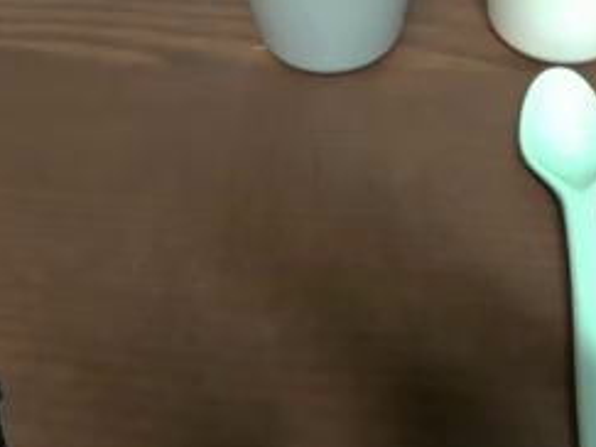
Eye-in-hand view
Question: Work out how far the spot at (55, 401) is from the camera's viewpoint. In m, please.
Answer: Roughly 0.241 m.

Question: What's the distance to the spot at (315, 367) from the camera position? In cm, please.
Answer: Around 23.9 cm.

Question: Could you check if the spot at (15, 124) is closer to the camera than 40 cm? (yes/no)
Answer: yes

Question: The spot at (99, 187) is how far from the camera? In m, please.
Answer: Approximately 0.285 m.

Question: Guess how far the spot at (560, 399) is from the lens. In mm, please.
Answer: Maybe 226 mm.

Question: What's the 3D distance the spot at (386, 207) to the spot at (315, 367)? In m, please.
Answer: I'd say 0.061 m.

